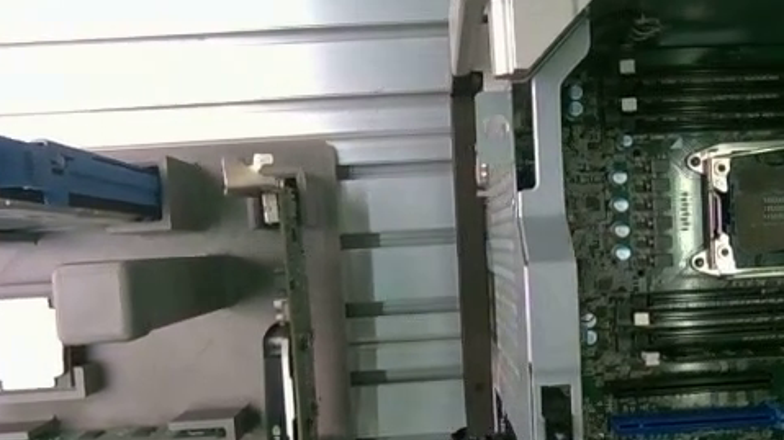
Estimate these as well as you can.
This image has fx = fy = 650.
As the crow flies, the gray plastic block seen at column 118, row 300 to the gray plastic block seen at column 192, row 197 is 13.5cm.
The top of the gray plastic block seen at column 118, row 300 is 14.6cm above the tabletop.
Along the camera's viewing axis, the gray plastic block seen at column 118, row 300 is 22.5cm out.
